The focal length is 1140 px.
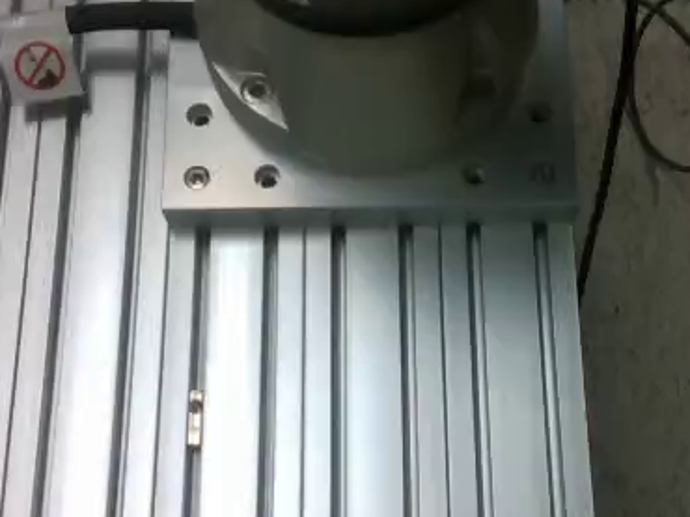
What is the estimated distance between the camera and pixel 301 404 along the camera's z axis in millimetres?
482

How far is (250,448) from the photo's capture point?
18.73 inches

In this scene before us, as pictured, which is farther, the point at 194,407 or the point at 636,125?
the point at 636,125

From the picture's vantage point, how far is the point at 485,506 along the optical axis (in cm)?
46.4

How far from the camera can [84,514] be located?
1.550 feet

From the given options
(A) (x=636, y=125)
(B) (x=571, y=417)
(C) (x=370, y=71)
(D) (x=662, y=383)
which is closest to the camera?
(C) (x=370, y=71)

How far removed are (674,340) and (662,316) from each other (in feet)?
0.104

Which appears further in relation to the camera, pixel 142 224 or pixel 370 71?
pixel 142 224

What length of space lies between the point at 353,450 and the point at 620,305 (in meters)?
0.911

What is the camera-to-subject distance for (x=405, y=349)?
1.608ft

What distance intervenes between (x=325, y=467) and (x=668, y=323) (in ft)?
3.047

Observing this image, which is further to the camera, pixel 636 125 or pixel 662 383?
pixel 636 125

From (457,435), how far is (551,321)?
0.211 feet

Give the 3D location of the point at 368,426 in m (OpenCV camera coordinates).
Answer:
(0.010, 0.071, 0.477)

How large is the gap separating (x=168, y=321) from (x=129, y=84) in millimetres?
118

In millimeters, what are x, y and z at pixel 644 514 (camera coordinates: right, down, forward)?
(331, 283, 1242)

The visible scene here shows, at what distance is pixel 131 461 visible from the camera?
47.9cm

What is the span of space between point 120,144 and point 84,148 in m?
0.016

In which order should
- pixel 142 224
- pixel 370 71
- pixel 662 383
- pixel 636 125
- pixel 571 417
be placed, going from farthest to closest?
pixel 636 125, pixel 662 383, pixel 142 224, pixel 571 417, pixel 370 71

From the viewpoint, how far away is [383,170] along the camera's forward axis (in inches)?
19.25

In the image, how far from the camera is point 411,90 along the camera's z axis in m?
0.445

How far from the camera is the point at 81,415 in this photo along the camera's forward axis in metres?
0.487

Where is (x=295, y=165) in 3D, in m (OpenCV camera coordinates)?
(-0.021, -0.040, 0.496)
